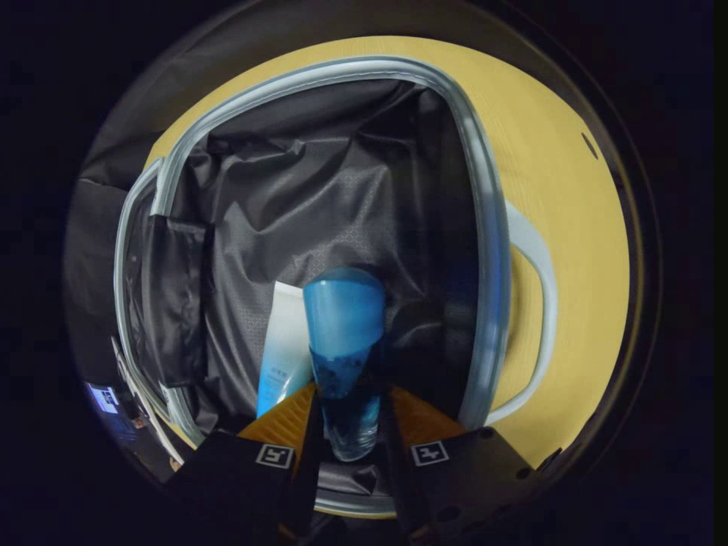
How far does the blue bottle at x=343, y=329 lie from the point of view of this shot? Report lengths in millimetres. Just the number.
107
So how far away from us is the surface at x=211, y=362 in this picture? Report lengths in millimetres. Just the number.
181
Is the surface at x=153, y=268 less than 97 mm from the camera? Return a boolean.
false
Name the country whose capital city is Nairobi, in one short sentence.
Nairobi is the capital of Kenya.
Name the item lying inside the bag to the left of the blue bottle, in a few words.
A white and blue tube
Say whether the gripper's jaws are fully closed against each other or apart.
The jaws are apart, with the blue bottle between them.
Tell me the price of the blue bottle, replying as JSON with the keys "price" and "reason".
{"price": null, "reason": "The photo doesn't show what the bottle costs, so I can't tell."}
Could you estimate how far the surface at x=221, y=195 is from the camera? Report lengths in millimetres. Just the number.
193
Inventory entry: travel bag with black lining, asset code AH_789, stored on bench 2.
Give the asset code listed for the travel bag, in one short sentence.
The travel bag's asset code is AH_789.
